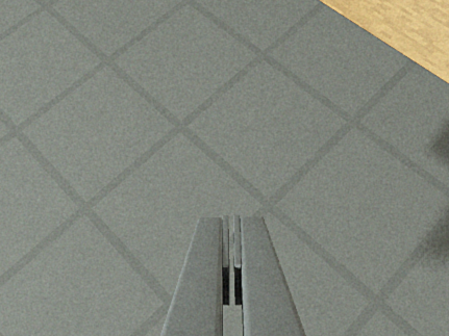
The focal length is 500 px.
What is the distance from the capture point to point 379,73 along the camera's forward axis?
208mm

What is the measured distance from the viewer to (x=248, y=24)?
0.22 metres

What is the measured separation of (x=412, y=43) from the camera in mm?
1297

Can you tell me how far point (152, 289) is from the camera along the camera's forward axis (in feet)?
0.58

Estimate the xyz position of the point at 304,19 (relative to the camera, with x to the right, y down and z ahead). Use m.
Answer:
(0.037, -0.068, 0.223)

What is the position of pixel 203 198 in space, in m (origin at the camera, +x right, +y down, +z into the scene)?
(-0.008, 0.011, 0.190)

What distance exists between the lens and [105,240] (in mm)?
186

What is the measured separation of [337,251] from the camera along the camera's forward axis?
0.18m

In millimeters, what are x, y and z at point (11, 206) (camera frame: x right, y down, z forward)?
(-82, 15, 194)

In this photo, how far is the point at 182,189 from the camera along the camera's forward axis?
0.19 metres

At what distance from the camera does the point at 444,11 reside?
133.5 centimetres

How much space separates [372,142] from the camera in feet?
0.64
